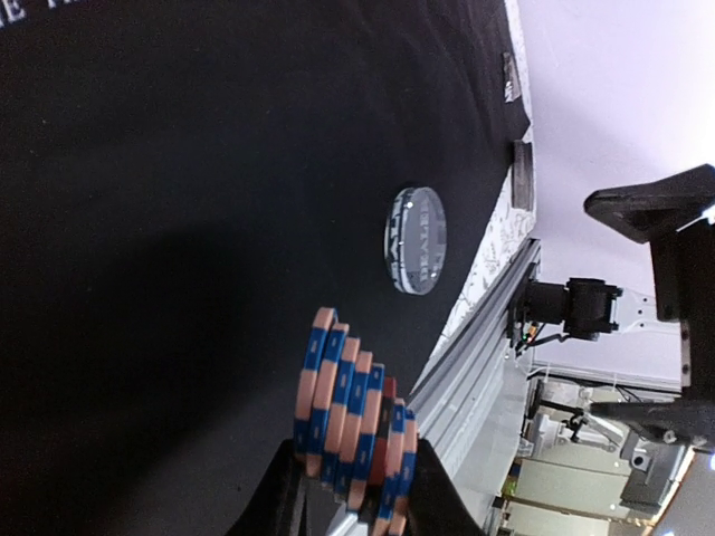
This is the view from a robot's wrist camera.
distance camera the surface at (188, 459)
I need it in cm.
About 9.9 centimetres.
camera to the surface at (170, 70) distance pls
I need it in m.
About 0.086 metres.
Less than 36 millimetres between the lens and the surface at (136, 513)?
No.
